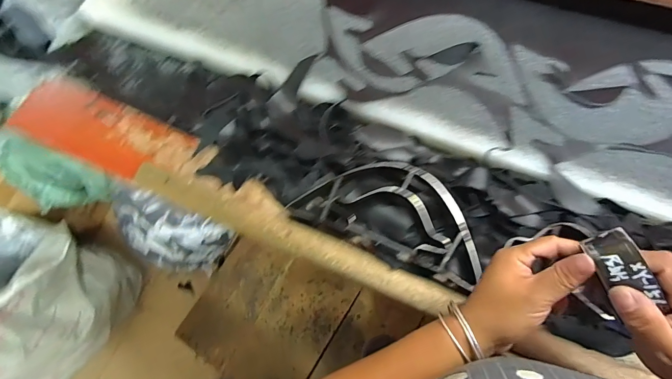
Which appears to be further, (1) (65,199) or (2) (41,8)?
(1) (65,199)

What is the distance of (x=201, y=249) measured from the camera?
1.363 m

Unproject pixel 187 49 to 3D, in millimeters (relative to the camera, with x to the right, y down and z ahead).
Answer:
(-261, -245, 631)

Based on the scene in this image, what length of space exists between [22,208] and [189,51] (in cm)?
107.6

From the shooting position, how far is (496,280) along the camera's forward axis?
12.36 inches

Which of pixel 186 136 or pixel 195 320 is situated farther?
pixel 195 320

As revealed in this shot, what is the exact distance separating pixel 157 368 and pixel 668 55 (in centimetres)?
178.1

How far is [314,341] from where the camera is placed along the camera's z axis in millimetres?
1292

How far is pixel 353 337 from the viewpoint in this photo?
51.30 inches

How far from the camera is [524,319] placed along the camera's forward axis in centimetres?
29.5

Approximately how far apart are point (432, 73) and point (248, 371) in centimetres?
117.9

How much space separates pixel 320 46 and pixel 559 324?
51.5 cm

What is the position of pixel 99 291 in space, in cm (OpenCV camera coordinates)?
(-88.1, 37.9, 134.1)

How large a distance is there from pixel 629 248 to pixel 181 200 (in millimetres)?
522

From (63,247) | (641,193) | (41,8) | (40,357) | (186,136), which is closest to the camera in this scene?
(641,193)

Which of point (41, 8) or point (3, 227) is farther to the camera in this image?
point (3, 227)

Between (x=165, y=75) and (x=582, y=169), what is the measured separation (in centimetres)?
67.0

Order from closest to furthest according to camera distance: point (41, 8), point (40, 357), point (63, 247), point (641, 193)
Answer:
point (641, 193) → point (41, 8) → point (40, 357) → point (63, 247)

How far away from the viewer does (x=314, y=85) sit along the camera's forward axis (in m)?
0.566

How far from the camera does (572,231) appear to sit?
44.8 cm

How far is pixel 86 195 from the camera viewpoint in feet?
4.340

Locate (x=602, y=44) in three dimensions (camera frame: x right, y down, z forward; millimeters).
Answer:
(405, -219, 546)

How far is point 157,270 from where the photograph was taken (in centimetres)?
149.7
